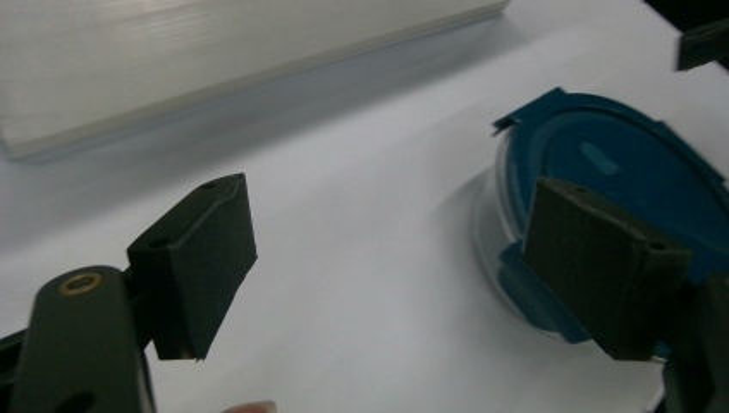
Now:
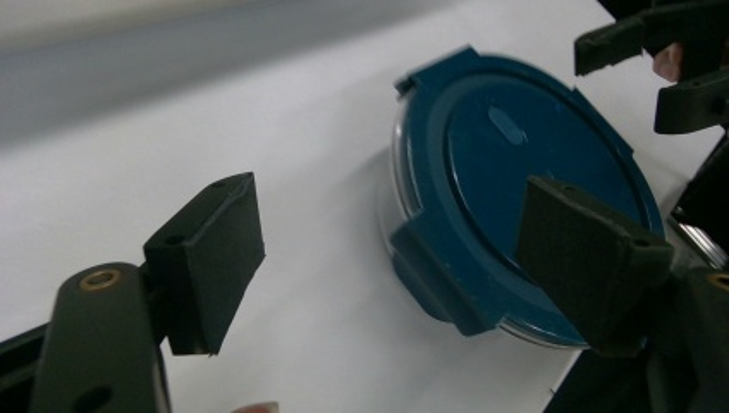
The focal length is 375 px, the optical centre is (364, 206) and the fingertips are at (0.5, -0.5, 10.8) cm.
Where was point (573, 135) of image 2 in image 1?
[662, 165]
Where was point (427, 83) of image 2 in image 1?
[526, 121]
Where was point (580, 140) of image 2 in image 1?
[670, 170]
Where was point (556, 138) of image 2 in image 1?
[645, 169]
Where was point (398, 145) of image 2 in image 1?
[502, 175]
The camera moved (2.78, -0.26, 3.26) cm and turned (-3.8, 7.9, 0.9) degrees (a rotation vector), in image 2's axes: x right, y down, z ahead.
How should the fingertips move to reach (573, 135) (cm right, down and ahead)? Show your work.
In image 1: (662, 165)
Lens distortion: small, but there's too little parallax to triangulate reliably
Estimated depth ≈ 19.5 cm
Right of the camera ≈ 11.0 cm
Down from the camera ≈ -3.8 cm
Offset = (right, down, depth) − fingertips = (11.0, -3.8, 19.5) − (0.5, -0.5, 10.8) = (10.5, -3.3, 8.7) cm
Would the fingertips close on that exact spot? no
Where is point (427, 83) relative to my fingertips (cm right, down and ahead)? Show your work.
In image 1: (526, 121)
Lens distortion: small
Without the rotation = (526, 121) rotated by (3.8, -7.9, -0.9) degrees = (468, 97)
Shift in x = 468 − 427 = 41 px
Pixels from centre = 468 − 364 = 104 px
Depth = (focal length × move right − pixels from centre × move ahead) ÷ shift = (375 × 2.78 − 104 × 3.26) ÷ 41 = (1042.5 − 339.04) ÷ 41 = 703.46 ÷ 41 = 17.2 cm
Right of the camera = (x − centre x) × depth ÷ focal length = (427 − 364) × 17.2 ÷ 375 = 2.9 cm
Down from the camera = (y − centre y) × depth ÷ focal length = (83 − 206) × 17.2 ÷ 375 = -5.6 cm
Offset = (right, down, depth) − fingertips = (2.9, -5.6, 17.2) − (0.5, -0.5, 10.8) = (2.4, -5.1, 6.4) cm
Would the fingertips close on that exact spot? no
